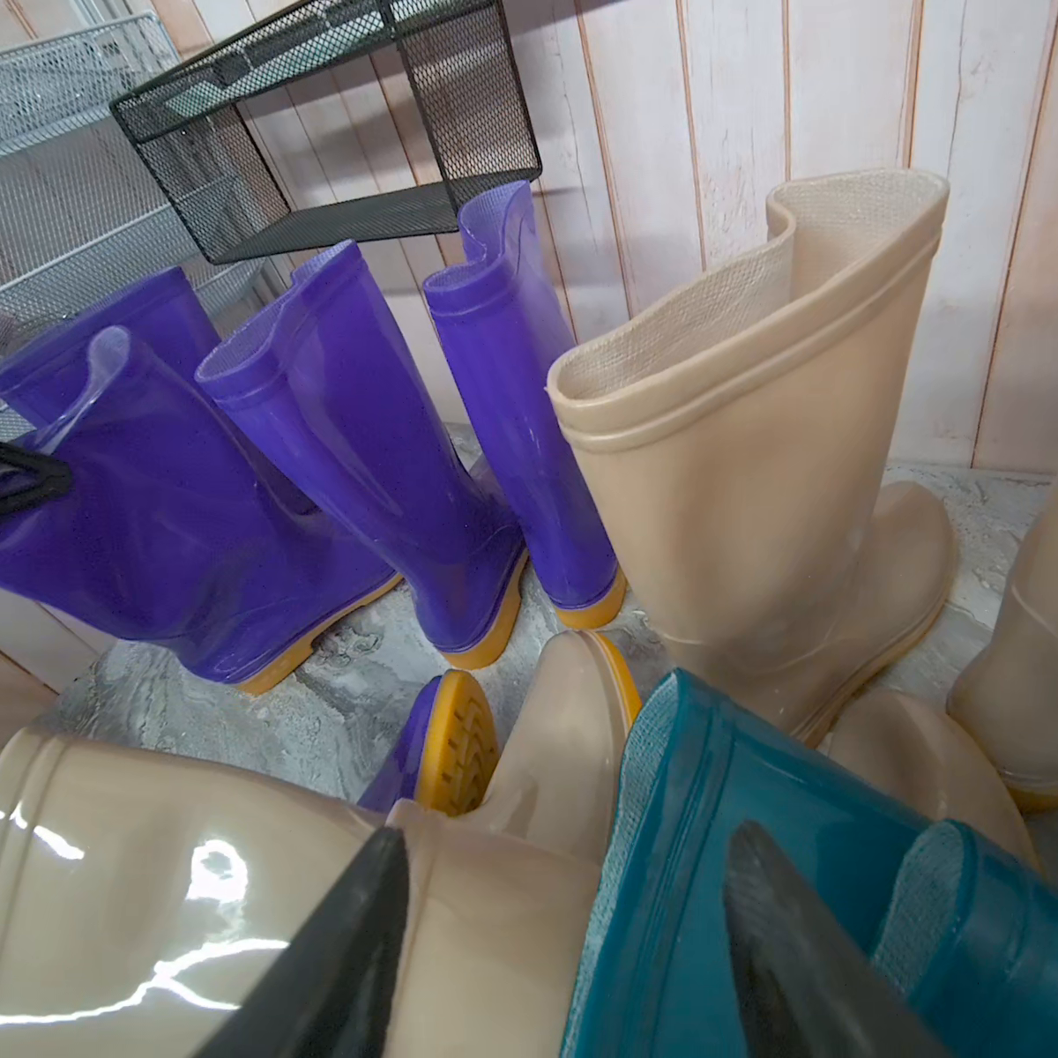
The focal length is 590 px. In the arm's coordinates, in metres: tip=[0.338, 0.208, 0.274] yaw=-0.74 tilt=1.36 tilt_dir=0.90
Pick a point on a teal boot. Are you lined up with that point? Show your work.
Teal boot: pixel (840, 824)
Going straight down, the gripper lands at: (677, 1021)
Offset right in the picture: about 0.054 m
Offset up in the picture: about 0.041 m
Picture right, in the arm's axes = (cos(yaw), sin(yaw)) = (cos(-0.74), sin(-0.74)) = (0.738, -0.674)
Picture up, in the arm's axes = (-sin(yaw), cos(yaw)) = (0.674, 0.738)
Move = offset right * picture right + offset up * picture up = 0.054 * (0.738, -0.674) + 0.041 * (0.674, 0.738) = (0.067, -0.006) m
Target = tip + move = (0.338, 0.208) + (0.067, -0.006) = (0.405, 0.202) m
Length of the move = sqrt(0.067^2 + (-0.006)^2) = 0.067 m
Lined up (within 0.02 m)? 0.067 >= 0.02, so no
